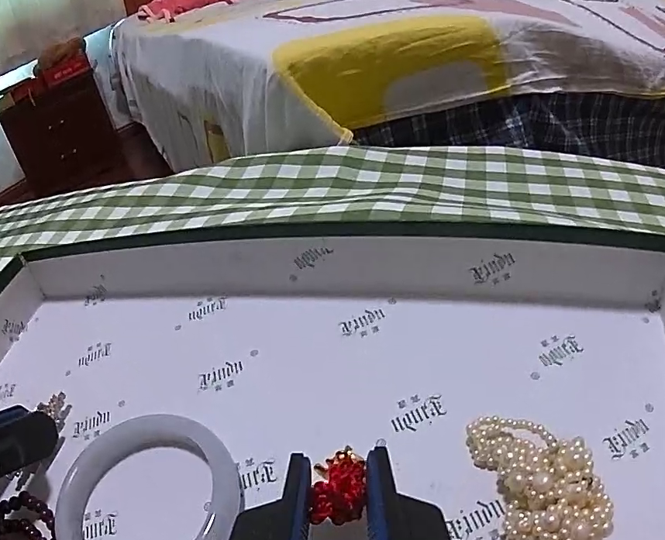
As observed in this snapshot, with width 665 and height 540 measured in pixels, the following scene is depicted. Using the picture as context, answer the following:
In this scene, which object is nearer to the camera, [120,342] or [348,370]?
[348,370]

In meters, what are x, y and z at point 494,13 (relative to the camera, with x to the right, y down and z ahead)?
(0.162, -0.272, 0.420)

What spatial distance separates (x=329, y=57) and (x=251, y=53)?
0.073 m

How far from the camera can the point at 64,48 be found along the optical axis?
165.0cm

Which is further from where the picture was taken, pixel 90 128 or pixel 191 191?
pixel 90 128

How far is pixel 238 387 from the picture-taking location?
172 mm

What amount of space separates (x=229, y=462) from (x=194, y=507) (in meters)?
0.019

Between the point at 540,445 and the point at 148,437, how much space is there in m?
0.135

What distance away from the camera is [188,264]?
0.211 metres

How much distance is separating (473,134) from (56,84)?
73.13 inches

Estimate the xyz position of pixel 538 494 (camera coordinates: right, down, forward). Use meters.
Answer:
(0.054, 0.057, 0.105)

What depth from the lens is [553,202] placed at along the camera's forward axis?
0.906 ft

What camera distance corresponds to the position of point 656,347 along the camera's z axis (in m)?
0.150

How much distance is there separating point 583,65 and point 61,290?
551mm

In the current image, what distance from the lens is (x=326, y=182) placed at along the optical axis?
318 mm

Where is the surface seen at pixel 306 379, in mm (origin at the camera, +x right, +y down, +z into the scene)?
(-9, 39, 169)

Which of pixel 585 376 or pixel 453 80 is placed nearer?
pixel 585 376

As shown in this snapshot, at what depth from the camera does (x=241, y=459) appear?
146 millimetres

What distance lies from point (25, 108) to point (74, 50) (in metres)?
0.321

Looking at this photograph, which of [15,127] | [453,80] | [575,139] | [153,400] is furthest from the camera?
[15,127]

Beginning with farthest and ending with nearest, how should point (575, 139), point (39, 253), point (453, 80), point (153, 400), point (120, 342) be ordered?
point (575, 139)
point (453, 80)
point (39, 253)
point (120, 342)
point (153, 400)

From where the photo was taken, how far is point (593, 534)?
0.301 ft

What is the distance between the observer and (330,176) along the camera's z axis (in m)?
0.324
